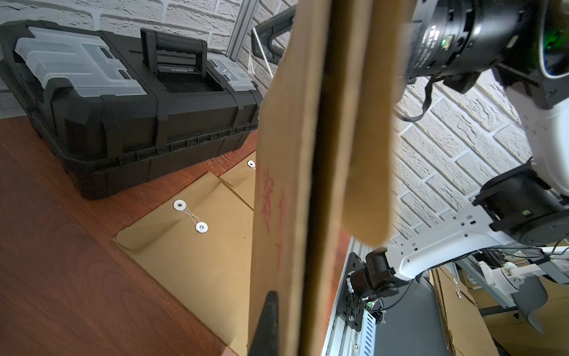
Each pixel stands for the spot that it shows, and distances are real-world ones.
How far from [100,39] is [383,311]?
82.0cm

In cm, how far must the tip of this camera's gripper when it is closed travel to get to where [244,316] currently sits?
32.7

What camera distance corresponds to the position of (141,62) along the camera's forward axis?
33.8 cm

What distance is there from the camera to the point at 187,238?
0.387 m

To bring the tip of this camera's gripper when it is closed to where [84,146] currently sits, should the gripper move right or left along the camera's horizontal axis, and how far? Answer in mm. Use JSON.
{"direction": "left", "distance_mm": 255}

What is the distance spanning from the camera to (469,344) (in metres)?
0.635

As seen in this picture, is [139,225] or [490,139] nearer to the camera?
[139,225]

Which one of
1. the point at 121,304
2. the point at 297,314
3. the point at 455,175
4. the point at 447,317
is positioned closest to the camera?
the point at 297,314

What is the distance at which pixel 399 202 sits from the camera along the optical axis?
2.314 ft

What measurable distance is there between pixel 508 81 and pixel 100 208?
566mm

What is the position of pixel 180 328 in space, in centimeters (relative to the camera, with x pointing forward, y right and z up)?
(30.9, -15.4, -21.0)

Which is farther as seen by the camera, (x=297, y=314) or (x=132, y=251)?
(x=132, y=251)

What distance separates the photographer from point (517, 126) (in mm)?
492

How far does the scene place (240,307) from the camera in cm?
36.8

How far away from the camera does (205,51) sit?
0.404 m

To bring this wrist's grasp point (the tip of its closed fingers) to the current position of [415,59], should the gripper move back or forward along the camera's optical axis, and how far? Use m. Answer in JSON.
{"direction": "forward", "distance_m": 0.073}

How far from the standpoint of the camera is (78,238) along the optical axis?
306mm

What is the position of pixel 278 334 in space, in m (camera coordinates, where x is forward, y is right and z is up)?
(0.067, -0.001, -0.048)

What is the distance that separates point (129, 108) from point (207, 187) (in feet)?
0.741

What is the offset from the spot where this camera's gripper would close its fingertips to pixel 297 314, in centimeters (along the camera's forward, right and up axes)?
(-2.2, 0.6, 0.6)

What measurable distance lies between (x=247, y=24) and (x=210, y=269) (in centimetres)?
71.1

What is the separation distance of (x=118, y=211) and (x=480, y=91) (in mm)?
837

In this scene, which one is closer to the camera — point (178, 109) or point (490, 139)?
point (178, 109)

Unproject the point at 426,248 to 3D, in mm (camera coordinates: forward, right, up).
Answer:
(394, 288, -119)

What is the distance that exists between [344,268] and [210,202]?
40.5 cm

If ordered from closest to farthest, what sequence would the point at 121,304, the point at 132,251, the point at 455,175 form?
the point at 121,304 < the point at 132,251 < the point at 455,175

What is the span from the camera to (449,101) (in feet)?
1.731
